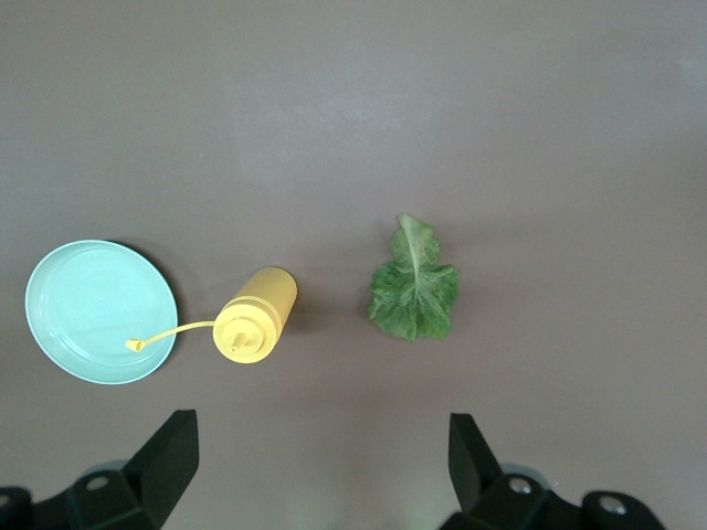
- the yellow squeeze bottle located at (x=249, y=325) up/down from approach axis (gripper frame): 2.2 cm down.
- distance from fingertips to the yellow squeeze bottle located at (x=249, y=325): 25.1 cm.
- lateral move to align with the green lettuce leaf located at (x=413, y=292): 8.8 cm right.
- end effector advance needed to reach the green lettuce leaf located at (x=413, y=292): 38.6 cm.
